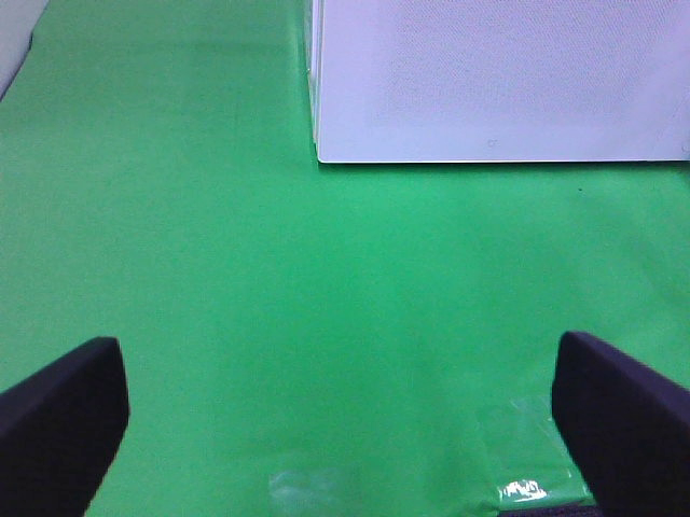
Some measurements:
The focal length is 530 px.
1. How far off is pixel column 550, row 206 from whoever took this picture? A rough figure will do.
50 centimetres
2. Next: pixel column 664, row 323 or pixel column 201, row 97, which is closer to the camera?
Pixel column 664, row 323
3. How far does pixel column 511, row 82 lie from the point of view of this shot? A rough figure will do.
45 centimetres
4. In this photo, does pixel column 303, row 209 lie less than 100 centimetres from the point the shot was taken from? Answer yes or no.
Yes
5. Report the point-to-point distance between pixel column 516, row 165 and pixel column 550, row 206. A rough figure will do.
6 centimetres
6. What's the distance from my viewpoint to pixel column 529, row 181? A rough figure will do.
52 centimetres
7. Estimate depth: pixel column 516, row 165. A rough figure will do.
53 centimetres
